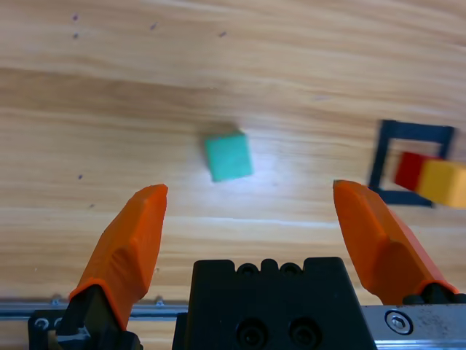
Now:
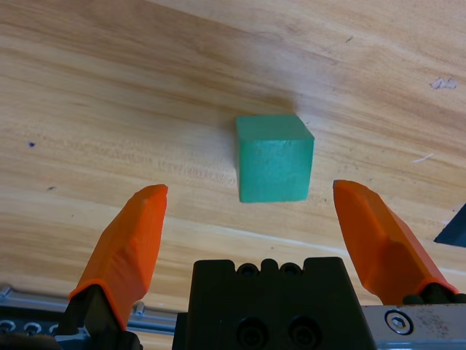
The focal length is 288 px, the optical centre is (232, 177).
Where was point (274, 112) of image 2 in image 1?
[226, 131]
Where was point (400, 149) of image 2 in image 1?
[311, 140]
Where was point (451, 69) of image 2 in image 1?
[320, 88]
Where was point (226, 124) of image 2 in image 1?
[199, 143]
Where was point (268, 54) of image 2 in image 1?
[214, 98]
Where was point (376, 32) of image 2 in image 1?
[270, 76]
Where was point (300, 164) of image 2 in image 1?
[242, 150]
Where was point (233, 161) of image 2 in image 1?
[208, 166]
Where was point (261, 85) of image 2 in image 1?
[214, 116]
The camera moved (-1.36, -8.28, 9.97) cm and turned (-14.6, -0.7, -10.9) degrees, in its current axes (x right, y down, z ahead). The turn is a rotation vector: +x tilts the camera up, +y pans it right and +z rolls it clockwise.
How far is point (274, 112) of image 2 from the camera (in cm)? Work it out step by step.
Same point in image 1: (226, 131)
Lens distortion: small
Without the rotation = (226, 131) rotated by (14.6, 0.7, 10.9) degrees = (246, 51)
Disparity in y = 51 − 112 = -61 px
Pixels from centre = 51 − 177 = -126 px
Depth = (focal length × move down − pixels from centre × move ahead) / disparity = (288 × (-8.28) − (-126) × 9.97) / (-61) = (-2384.64 − (-1256.22)) / (-61) = -1128.42 / (-61) = 18.5 cm
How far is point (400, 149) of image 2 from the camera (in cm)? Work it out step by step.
Same point in image 1: (311, 140)
Lens distortion: small
Without the rotation = (311, 140) rotated by (14.6, 0.7, 10.9) degrees = (333, 79)
Disparity in y = 79 − 149 = -70 px
Pixels from centre = 79 − 177 = -98 px
Depth = (focal length × move down − pixels from centre × move ahead) / disparity = (288 × (-8.28) − (-98) × 9.97) / (-70) = (-2384.64 − (-977.06)) / (-70) = -1407.58 / (-70) = 20.1 cm
